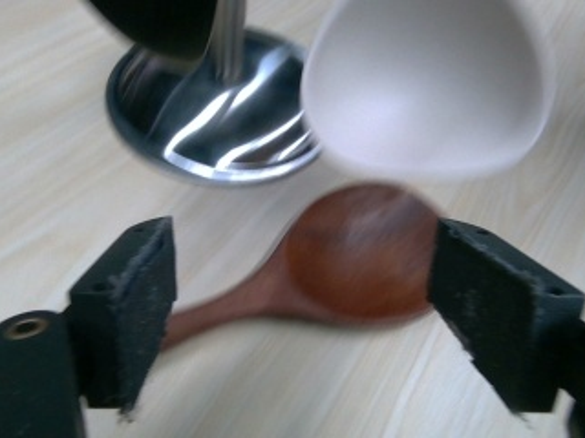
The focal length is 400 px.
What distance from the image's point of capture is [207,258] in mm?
192

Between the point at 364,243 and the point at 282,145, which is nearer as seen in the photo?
the point at 364,243

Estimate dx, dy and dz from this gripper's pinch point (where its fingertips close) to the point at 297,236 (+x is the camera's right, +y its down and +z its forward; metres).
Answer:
(-0.001, 0.001, 0.077)

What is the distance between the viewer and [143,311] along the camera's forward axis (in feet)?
0.250

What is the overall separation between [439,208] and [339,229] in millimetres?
72

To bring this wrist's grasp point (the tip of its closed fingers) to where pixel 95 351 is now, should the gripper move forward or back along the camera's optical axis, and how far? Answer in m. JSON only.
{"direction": "back", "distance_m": 0.047}

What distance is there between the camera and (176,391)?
15.9 centimetres

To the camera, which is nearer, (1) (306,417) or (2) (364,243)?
(1) (306,417)

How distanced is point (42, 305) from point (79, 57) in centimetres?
17.2

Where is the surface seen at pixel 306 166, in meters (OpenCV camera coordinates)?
(0.008, -0.031, 0.234)

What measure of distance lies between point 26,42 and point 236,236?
203 mm

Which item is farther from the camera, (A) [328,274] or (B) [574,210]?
(B) [574,210]

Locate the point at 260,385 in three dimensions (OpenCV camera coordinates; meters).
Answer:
(-0.014, 0.070, 0.166)

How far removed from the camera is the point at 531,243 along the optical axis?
232 millimetres

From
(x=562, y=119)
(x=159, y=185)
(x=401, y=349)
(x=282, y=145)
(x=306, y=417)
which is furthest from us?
(x=562, y=119)

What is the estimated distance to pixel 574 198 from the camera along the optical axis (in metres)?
0.258

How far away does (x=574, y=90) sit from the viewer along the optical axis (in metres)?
0.324

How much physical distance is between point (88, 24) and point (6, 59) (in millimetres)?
61

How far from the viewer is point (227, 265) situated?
19.2cm

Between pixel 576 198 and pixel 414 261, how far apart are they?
13.9cm

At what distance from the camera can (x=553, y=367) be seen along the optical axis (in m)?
0.073

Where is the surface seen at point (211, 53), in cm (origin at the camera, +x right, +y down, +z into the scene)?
(-4.8, -9.6, 22.8)

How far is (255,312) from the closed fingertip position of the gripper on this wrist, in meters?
0.069

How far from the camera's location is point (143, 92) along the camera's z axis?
236 millimetres

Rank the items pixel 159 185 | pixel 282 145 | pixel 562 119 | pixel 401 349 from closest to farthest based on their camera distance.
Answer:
pixel 401 349, pixel 159 185, pixel 282 145, pixel 562 119

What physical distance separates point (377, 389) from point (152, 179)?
152 mm

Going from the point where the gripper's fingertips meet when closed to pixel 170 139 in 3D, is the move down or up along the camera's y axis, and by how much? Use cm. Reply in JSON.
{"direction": "up", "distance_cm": 5.3}
